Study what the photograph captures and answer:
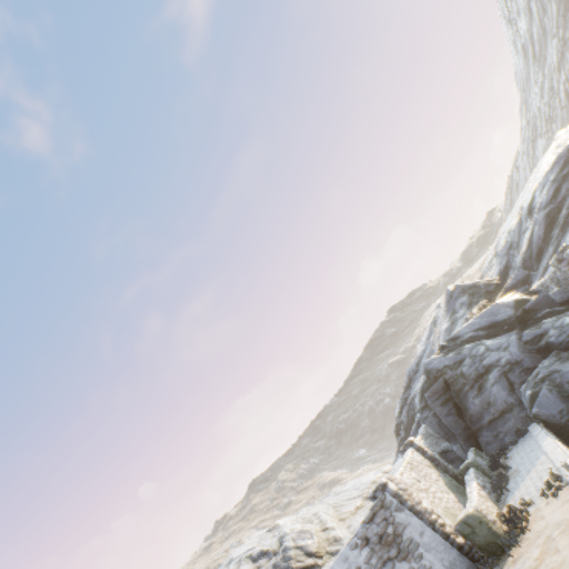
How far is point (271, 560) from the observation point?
19.5 meters

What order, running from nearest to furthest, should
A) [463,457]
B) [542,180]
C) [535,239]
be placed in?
[463,457]
[535,239]
[542,180]

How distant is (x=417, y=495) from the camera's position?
1266 centimetres

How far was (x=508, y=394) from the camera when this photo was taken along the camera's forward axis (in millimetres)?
18801

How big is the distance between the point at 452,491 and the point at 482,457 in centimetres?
444

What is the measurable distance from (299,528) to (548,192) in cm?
2203

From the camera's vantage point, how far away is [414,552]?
1157 cm

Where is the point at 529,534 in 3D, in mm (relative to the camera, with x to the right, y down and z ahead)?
(5604, 5758, 10663)

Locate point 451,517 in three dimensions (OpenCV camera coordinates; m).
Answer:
(4.79, 6.75, 13.40)

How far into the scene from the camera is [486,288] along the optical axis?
2978 centimetres

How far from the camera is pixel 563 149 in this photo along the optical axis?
96.0 feet

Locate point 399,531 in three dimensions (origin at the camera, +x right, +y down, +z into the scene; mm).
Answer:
(2937, 6376, 11855)

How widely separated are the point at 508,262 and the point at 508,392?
13846 mm

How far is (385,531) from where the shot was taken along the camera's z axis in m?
11.8

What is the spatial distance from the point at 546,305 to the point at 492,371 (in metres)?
3.47

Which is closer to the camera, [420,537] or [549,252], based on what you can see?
[420,537]

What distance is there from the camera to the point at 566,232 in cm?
2582

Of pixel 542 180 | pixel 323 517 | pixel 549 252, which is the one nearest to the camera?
pixel 323 517

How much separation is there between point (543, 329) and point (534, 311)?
4.15 ft

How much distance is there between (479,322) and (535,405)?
5.59 m

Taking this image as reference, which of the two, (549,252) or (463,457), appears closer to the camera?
(463,457)

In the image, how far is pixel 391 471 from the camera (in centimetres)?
2423
